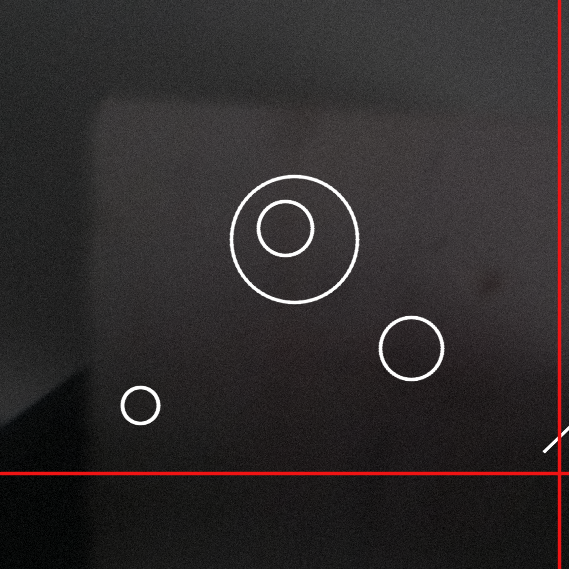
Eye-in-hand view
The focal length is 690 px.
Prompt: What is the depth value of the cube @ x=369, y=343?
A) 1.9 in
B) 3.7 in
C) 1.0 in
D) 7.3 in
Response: B

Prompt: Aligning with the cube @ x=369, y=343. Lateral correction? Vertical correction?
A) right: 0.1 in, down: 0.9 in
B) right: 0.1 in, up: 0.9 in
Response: B

